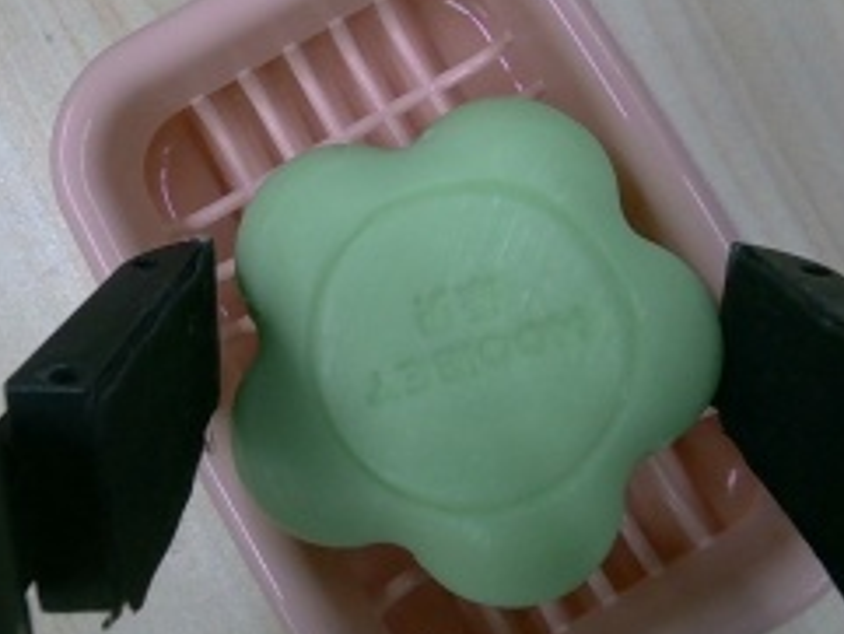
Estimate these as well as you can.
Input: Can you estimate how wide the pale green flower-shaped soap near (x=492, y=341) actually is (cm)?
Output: 5.6 cm
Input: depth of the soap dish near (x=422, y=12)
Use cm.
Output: 12.4 cm
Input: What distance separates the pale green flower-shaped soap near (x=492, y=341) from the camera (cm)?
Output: 9.1 cm
